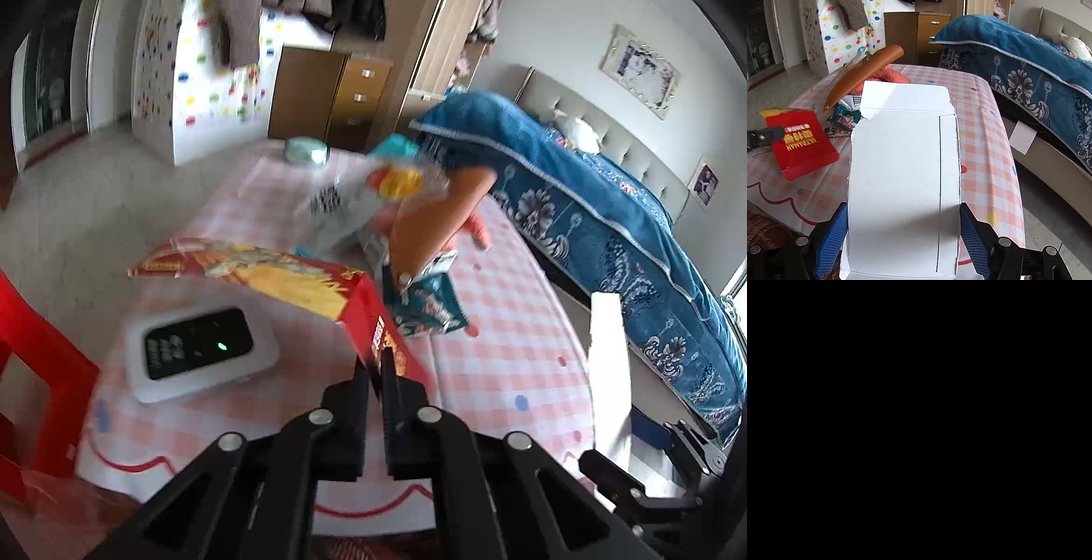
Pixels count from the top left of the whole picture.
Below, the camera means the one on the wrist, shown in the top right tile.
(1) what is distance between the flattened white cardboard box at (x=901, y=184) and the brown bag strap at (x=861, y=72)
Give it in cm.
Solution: 18.5 cm.
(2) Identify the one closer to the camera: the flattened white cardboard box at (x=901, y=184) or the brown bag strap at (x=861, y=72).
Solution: The flattened white cardboard box.
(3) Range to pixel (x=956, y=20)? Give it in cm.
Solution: 48.9 cm.
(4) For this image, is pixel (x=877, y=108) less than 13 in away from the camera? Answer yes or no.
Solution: Yes.
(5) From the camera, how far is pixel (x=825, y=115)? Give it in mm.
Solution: 273 mm.
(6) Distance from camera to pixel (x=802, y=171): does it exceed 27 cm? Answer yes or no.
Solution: No.
